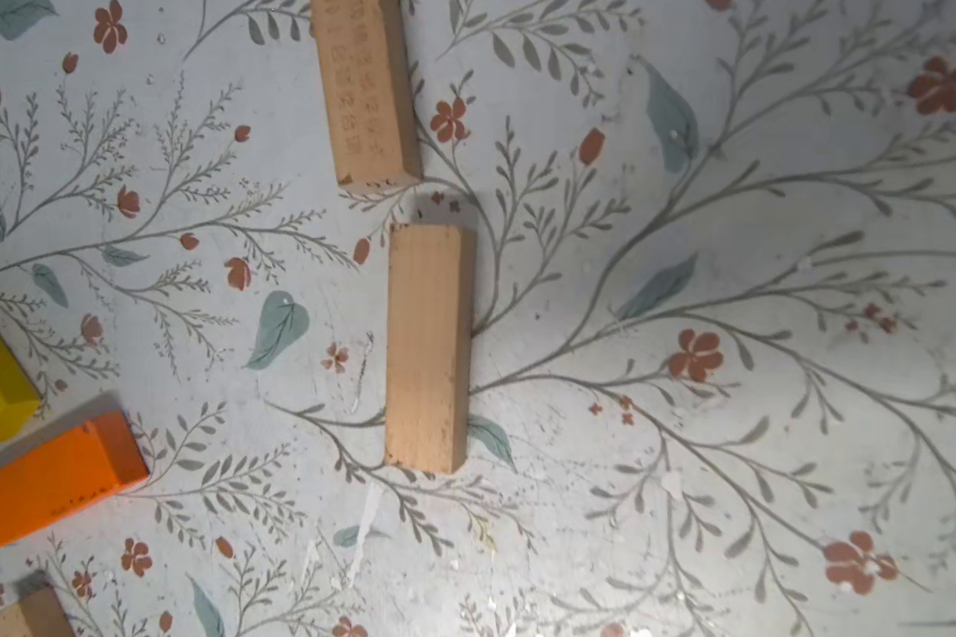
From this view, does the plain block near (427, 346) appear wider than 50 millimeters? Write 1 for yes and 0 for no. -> 0
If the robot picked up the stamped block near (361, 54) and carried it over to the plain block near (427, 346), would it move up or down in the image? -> down
